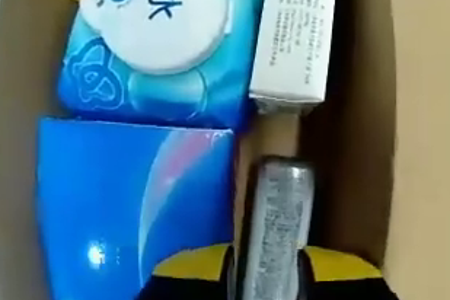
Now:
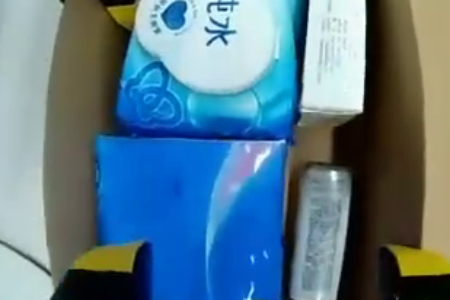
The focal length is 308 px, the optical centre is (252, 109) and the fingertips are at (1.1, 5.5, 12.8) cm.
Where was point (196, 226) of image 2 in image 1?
[129, 222]
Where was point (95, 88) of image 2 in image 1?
[42, 67]
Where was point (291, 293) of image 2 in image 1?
out of view
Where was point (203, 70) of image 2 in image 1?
[142, 45]
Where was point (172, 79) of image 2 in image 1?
[113, 56]
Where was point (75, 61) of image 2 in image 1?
[18, 38]
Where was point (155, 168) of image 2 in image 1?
[91, 155]
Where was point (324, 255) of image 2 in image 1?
[281, 261]
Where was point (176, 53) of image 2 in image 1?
[117, 27]
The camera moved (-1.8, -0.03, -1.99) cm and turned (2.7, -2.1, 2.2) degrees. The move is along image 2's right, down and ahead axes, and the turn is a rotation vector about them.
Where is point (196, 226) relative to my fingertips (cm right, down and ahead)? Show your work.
Same point in image 1: (129, 222)
Lens distortion: too large to triangulate
Depth ≈ 13.1 cm
Right of the camera ≈ -2.5 cm
Down from the camera ≈ 5.3 cm
Offset = (right, down, depth) - fingertips = (-2.5, 5.3, 13.1) - (1.1, 5.5, 12.8) = (-3.6, -0.2, 0.3) cm
Would closing now pinch that exact spot? maybe
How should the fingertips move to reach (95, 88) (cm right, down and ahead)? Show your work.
Same point in image 1: (42, 67)
Lens distortion: too large to triangulate
Depth ≈ 15.6 cm
Right of the camera ≈ -8.8 cm
Down from the camera ≈ -1.2 cm
Offset = (right, down, depth) - fingertips = (-8.8, -1.2, 15.6) - (1.1, 5.5, 12.8) = (-9.9, -6.7, 2.8) cm
Would closing now pinch that exact spot? no
